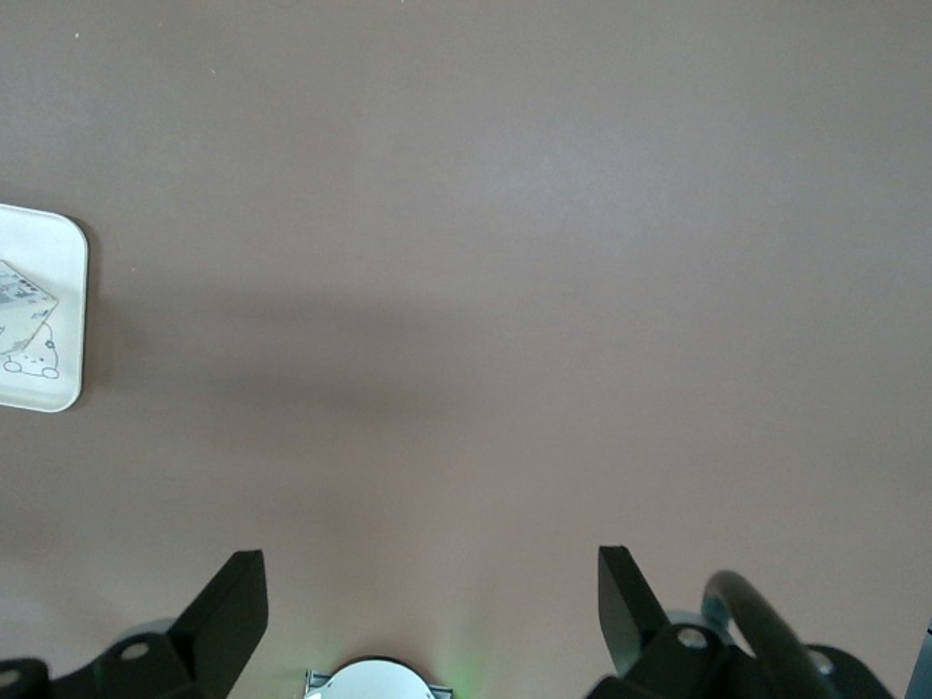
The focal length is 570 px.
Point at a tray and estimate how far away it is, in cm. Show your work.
Pixel: (44, 246)
Endpoints: (43, 211), (43, 411)
Apparent size = 411 - 211 = 200 px
Actual size: about 22.2 cm
Depth = focal length * actual size / apparent size = 570 * 22.2 / 200 = 63.3 cm
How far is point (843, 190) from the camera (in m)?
0.59
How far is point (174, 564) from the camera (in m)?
0.68
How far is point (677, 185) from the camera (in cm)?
59.4
